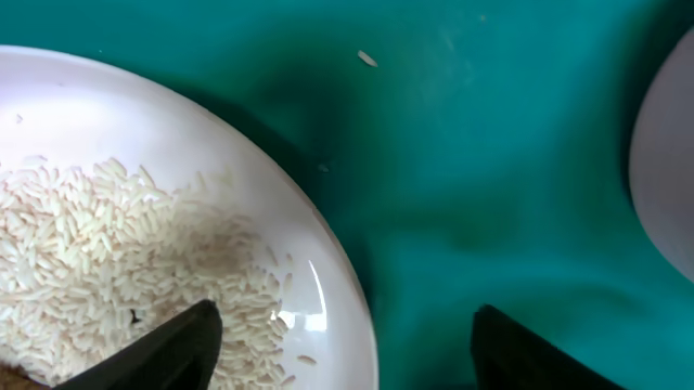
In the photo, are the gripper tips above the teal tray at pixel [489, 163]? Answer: No.
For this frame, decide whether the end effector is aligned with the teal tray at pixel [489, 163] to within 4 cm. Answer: no
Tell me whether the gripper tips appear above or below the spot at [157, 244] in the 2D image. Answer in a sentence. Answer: In the 2D image, the gripper tips are below the spot at [157, 244].
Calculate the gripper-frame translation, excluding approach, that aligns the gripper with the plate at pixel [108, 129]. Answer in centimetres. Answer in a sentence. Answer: Correction is 7.0 cm to the left and 4.4 cm up.
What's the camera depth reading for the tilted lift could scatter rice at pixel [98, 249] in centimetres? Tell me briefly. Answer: Estimated at 10.8 cm.
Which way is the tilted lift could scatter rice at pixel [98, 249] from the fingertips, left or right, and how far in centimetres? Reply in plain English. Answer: For the tilted lift could scatter rice at pixel [98, 249]: 7.7 cm to the left.
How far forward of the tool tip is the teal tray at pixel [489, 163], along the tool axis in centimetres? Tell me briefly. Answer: Still 3.5 cm.
